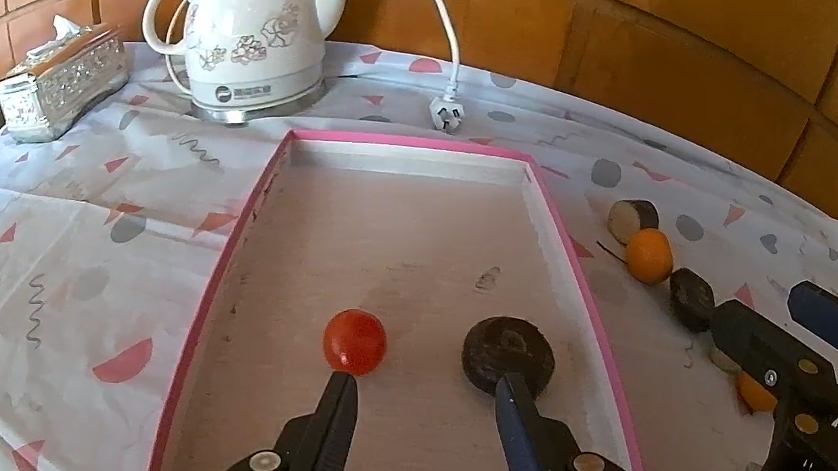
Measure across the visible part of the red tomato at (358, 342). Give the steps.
Actual size ≈ 2.9 cm
Opposite edges: (323, 333), (386, 350)
Size in pixels = √((386 − 323)² + (350 − 333)²) = 65 px
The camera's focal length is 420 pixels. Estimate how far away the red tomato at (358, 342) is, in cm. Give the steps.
Depth = focal length × actual size ÷ size in pixels = 420 × 2.9 ÷ 65 = 18.7 cm
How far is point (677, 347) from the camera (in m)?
0.234
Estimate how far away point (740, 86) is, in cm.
38.8
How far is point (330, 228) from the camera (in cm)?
25.7
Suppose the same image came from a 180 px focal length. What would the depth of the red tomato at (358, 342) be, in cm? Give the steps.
Depth = focal length × actual size ÷ size in pixels = 180 × 2.9 ÷ 65 = 8.0 cm
